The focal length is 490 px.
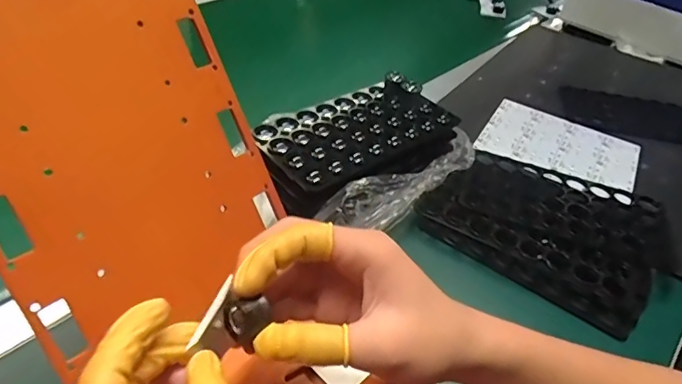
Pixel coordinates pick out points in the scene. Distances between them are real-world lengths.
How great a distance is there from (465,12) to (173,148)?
47.38 inches

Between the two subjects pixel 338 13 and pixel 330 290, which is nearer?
pixel 330 290

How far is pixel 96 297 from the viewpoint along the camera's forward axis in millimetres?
264

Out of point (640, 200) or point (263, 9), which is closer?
point (640, 200)

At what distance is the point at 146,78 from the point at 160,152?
4.4 cm

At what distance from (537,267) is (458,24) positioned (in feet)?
3.69

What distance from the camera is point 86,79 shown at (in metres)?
0.27

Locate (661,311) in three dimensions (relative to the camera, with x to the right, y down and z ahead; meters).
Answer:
(0.274, 0.102, 0.417)

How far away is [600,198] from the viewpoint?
0.49m

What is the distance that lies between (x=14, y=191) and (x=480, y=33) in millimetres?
1302

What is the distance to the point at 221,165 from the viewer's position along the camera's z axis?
0.32 metres

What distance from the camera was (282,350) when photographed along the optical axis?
22.9cm

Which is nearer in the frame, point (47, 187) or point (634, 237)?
point (47, 187)

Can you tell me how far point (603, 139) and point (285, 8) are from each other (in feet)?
5.07

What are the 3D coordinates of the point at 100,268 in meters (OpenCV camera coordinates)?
(-0.131, 0.042, 0.267)

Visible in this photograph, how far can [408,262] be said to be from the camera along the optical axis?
0.26 meters

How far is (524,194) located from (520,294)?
0.328ft

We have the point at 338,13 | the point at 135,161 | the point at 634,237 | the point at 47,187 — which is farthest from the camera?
the point at 338,13

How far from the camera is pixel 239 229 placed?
1.055ft

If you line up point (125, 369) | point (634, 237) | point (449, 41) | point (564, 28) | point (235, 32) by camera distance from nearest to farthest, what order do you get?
point (125, 369), point (634, 237), point (564, 28), point (449, 41), point (235, 32)

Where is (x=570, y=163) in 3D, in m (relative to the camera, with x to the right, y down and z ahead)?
(0.262, -0.032, 0.559)

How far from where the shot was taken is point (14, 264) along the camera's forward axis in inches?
9.47

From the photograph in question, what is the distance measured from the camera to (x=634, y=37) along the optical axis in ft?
2.82
